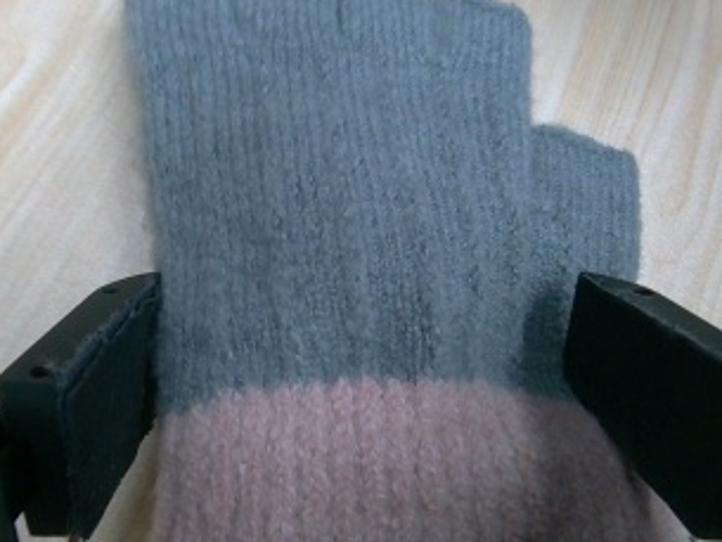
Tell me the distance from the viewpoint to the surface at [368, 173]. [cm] It's about 9.7 cm away.
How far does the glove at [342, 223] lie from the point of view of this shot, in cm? Estimated at 9.3 cm.
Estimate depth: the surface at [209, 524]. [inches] 3.0 in.
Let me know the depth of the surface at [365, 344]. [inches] It's about 3.5 in away.
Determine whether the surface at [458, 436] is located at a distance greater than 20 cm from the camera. No
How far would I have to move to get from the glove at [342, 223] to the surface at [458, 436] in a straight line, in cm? roughly 4.1 cm
